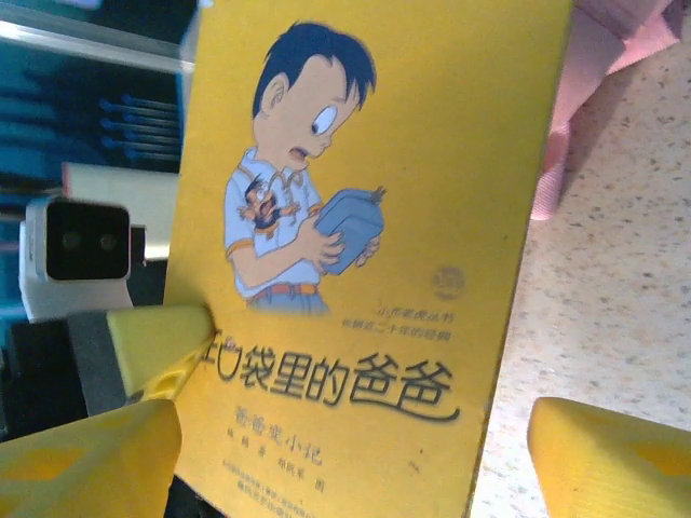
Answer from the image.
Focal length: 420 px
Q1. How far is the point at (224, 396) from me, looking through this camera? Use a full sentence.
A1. Seen from the camera, the point at (224, 396) lies at a depth of 15.9 cm.

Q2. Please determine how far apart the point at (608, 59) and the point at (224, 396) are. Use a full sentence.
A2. Between the point at (608, 59) and the point at (224, 396), the distance is 19.7 cm.

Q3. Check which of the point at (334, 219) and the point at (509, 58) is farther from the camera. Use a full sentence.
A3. Out of the point at (334, 219) and the point at (509, 58), the one further from the camera is the point at (334, 219).

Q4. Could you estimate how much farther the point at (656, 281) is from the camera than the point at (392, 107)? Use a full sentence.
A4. The point at (656, 281) sits deeper in the scene than the point at (392, 107), by 5.8 cm.

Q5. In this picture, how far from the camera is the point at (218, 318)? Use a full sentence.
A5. The point at (218, 318) sits 16.3 cm from the camera.

